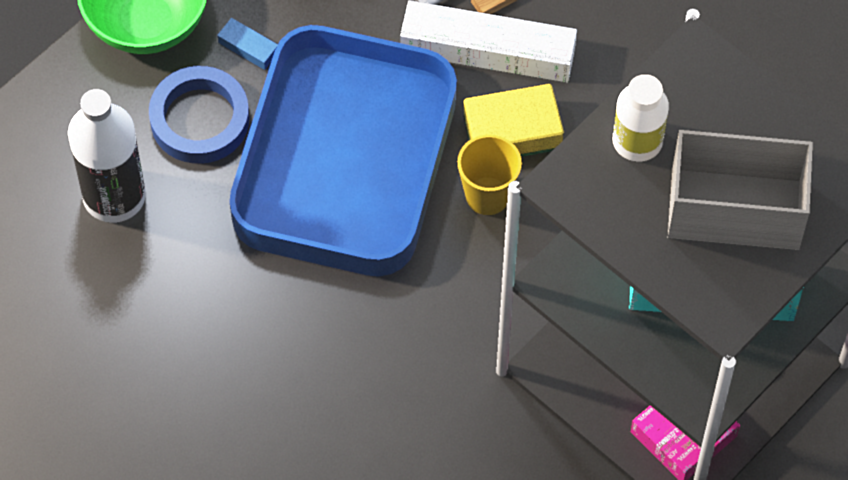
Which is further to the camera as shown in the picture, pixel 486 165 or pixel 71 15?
pixel 71 15

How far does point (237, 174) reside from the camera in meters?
3.040

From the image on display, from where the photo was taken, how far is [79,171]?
117.45 inches

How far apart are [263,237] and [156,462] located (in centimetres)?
26.4

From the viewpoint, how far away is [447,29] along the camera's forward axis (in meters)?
3.121

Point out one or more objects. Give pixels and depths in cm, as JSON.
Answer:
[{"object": "box", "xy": [491, 41], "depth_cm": 311.5}]

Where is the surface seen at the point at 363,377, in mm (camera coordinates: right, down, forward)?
(-63, 142, 2982)

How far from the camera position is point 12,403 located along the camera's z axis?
2968 millimetres

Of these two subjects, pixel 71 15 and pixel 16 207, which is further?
pixel 71 15

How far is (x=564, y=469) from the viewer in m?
2.938

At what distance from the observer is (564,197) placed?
8.557 feet

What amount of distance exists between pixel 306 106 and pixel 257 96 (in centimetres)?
5.5

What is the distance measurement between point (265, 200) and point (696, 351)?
0.549 meters

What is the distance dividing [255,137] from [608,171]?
1.885 feet

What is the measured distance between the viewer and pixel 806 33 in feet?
10.392

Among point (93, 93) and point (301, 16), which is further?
point (301, 16)

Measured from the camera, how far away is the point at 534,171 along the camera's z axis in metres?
2.620

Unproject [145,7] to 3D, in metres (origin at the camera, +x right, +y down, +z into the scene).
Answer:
(-0.307, -0.256, 3.174)
